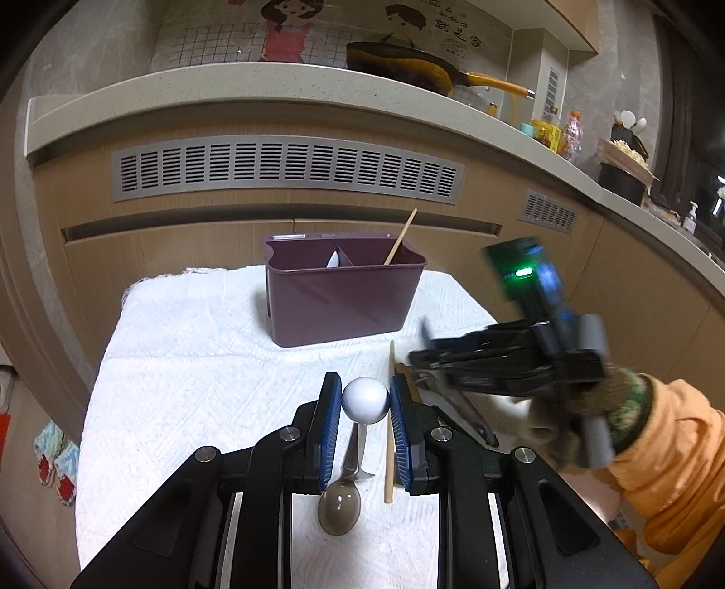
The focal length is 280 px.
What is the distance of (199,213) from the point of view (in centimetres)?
35.0

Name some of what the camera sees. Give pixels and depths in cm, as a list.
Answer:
- white ball (364, 400): 10.3 cm

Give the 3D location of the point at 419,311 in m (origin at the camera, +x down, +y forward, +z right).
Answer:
(0.008, 0.423, 0.087)

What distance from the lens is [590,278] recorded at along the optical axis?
66.1cm

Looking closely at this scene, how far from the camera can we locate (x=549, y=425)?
176 millimetres

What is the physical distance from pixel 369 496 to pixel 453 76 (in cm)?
78.7

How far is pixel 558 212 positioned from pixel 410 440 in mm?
770

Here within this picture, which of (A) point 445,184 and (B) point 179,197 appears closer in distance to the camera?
(B) point 179,197

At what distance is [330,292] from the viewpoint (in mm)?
292

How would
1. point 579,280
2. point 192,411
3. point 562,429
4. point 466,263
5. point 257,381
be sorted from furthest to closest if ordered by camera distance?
1. point 579,280
2. point 466,263
3. point 257,381
4. point 192,411
5. point 562,429

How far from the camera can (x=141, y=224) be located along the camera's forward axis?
0.318 meters

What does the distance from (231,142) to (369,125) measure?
200 mm

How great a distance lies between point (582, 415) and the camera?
15.6 centimetres

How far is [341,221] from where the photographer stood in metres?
0.435

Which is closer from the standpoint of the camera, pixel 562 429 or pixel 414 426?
pixel 414 426

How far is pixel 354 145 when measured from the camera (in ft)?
1.191

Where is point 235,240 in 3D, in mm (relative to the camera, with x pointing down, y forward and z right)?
(-102, 394, -198)

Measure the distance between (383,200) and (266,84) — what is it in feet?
0.855
